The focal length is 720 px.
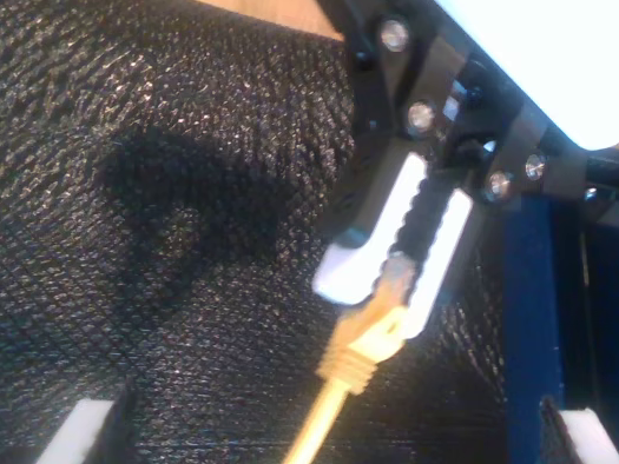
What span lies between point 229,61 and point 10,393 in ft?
0.959

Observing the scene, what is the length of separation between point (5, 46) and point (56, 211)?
12.5 centimetres

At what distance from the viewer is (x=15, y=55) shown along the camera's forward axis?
522mm

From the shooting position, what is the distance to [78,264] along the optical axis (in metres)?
0.497

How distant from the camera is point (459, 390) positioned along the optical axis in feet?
1.858

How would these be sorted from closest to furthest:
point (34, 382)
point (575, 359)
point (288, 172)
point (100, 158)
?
point (34, 382) < point (100, 158) < point (288, 172) < point (575, 359)

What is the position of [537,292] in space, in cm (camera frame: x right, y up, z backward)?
(21.2, -5.7, -66.4)

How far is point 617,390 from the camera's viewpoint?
0.605m

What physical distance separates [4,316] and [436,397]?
31.6 centimetres

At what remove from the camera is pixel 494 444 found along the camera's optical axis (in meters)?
0.562

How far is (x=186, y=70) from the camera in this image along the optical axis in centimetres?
56.4

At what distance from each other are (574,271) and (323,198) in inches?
10.38

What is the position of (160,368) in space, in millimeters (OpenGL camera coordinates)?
(-101, -93, -495)

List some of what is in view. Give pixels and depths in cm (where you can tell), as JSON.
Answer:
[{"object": "boot", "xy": [362, 340]}, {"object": "plug", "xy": [394, 274]}, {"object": "mat", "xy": [132, 252], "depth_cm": 51.1}]

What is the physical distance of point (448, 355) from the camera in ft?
1.876

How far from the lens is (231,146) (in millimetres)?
560

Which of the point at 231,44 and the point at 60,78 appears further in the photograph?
the point at 231,44

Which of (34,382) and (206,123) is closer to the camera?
(34,382)
